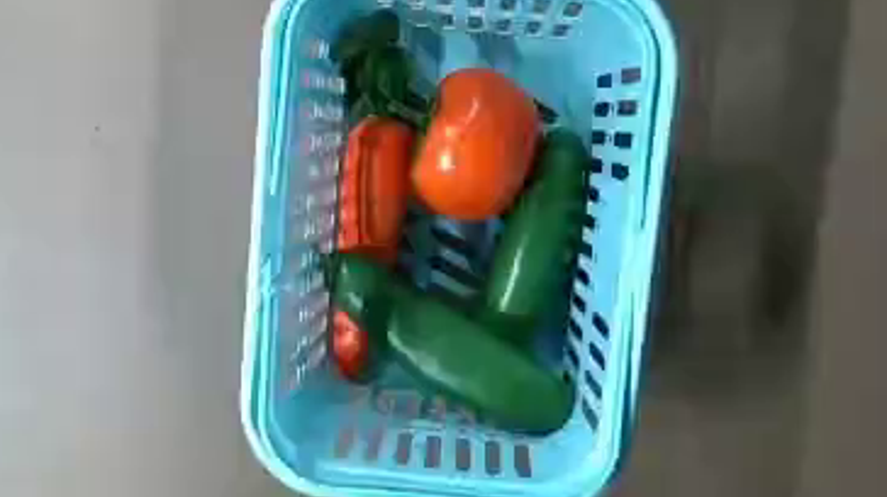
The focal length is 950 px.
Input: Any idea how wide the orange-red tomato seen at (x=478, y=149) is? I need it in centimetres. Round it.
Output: 6
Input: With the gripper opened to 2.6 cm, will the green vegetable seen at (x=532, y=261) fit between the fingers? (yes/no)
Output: No
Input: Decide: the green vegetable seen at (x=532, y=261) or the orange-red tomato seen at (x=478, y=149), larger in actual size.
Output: green vegetable
